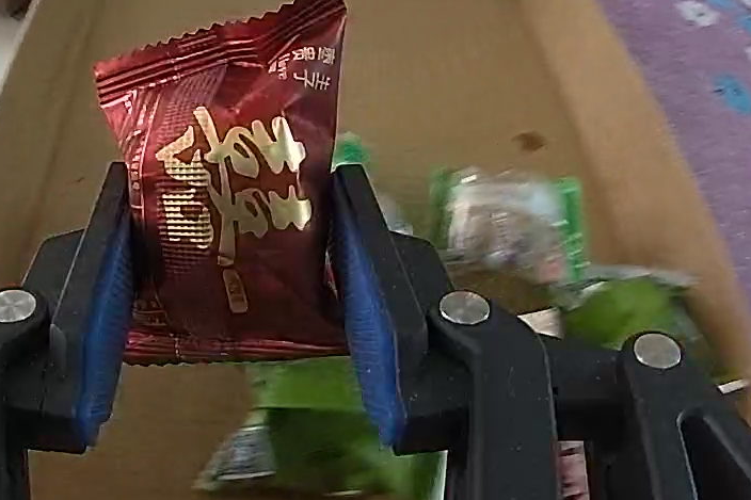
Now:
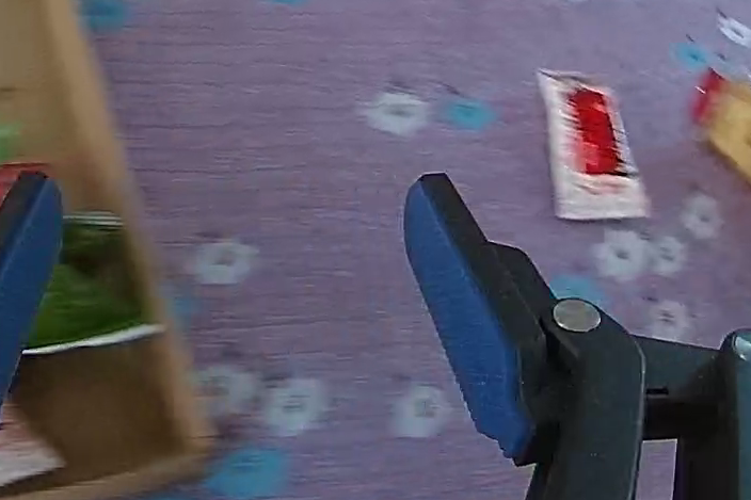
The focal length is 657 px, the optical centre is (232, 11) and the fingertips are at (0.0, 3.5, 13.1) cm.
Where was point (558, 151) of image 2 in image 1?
out of view
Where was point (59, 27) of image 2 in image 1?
[585, 87]
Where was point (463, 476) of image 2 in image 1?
out of view
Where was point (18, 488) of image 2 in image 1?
out of view
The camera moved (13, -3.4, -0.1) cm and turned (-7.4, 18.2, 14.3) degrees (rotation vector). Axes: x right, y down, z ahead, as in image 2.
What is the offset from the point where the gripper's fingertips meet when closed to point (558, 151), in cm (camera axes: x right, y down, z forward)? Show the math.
Same point in image 1: out of view, so can't triangulate
Depth by eye ≈ 23.8 cm
Right of the camera ≈ 13.2 cm
Down from the camera ≈ 5.7 cm
From the fingertips = (right, down, depth) − fingertips = (13.2, 5.7, 23.8) − (0.0, 3.5, 13.1) = (13.2, 2.2, 10.7) cm
If I closed now, would that point be between the fingertips? no
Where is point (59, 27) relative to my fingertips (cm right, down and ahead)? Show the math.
Same point in image 1: (585, 87)
Lens distortion: too large to triangulate
Depth by eye ≈ 26.0 cm
Right of the camera ≈ -7.0 cm
Down from the camera ≈ 0.7 cm
From the fingertips = (right, down, depth) − fingertips = (-7.0, 0.7, 26.0) − (0.0, 3.5, 13.1) = (-7.0, -2.8, 12.9) cm
If I closed now, would that point be between the fingertips? no
